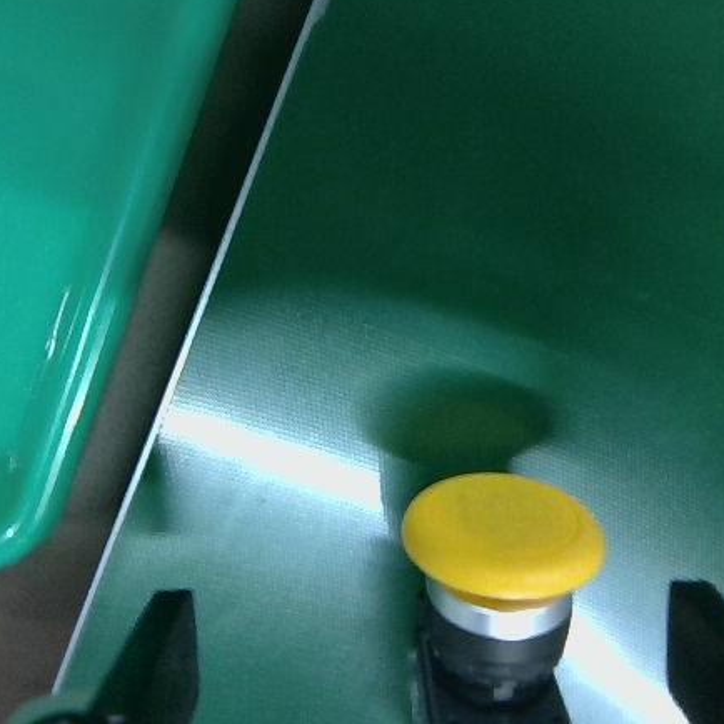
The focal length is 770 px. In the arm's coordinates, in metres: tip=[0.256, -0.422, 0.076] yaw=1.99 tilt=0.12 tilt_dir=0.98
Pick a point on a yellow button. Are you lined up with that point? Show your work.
Yellow button: pixel (496, 536)
Where the gripper would land: (426, 608)
Offset right in the image ≈ 0.011 m
Offset up in the image ≈ 0.022 m
Image right, in the arm's axes = (cos(yaw), sin(yaw)) = (cos(1.99), sin(1.99)) = (-0.407, 0.913)
Image up, in the arm's axes = (-sin(yaw), cos(yaw)) = (-0.913, -0.407)
Move = offset right × image right + offset up × image up = 0.011 × (-0.407, 0.913) + 0.022 × (-0.913, -0.407) = (-0.025, 0.001) m
Target = tip + move = (0.256, -0.422) + (-0.025, 0.001) = (0.231, -0.421) m
Distance to move = √((-0.025)² + 0.001²) = 0.025 m
Lined up (within 0.02 m)? 0.025 ≥ 0.02, so no
